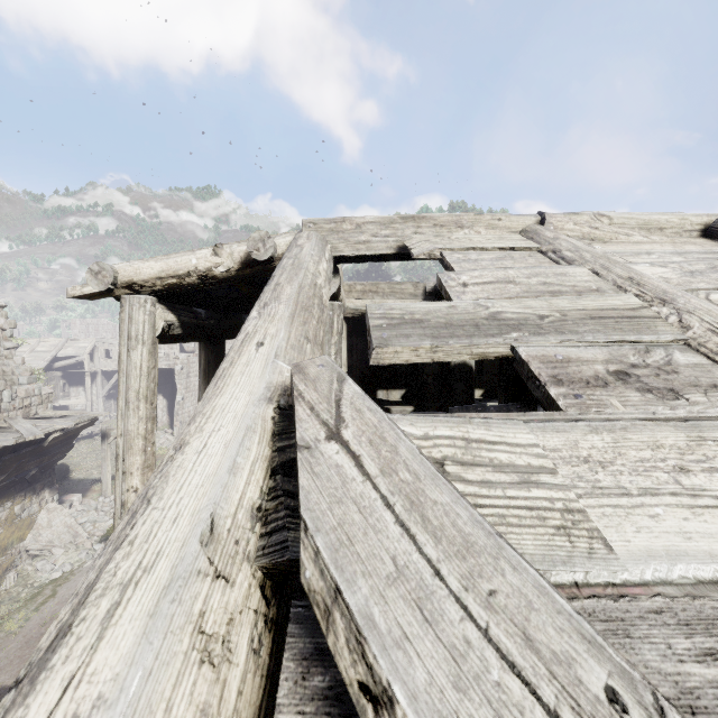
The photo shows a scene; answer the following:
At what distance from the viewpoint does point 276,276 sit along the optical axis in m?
2.79

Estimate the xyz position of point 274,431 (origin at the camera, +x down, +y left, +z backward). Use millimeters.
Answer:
(267, 312, -1324)

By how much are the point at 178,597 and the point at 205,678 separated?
0.16m

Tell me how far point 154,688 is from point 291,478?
56 centimetres

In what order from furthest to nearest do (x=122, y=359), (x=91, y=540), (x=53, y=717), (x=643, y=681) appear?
(x=91, y=540) > (x=122, y=359) > (x=643, y=681) > (x=53, y=717)

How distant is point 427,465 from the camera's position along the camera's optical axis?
1.04 meters

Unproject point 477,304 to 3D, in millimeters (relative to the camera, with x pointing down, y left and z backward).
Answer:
(-364, -793, -2404)

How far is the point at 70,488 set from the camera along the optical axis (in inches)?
840

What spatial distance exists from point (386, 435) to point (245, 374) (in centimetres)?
75

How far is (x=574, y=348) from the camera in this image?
1942 mm

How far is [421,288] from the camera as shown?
8.55 meters

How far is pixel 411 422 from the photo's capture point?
4.56ft

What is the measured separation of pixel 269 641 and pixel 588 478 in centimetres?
106

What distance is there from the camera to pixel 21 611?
12281 millimetres

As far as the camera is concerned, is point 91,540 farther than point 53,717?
Yes

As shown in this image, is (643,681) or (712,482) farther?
(712,482)

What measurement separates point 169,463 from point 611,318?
7.99 ft

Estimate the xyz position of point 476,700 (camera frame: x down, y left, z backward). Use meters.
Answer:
(0.54, -0.19, -0.57)

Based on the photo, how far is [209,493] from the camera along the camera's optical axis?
1016 mm

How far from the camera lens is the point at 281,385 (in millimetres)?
1548

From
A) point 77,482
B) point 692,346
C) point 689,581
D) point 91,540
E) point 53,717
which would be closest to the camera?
point 53,717

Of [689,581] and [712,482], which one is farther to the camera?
[712,482]

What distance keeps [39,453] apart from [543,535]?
18739 mm
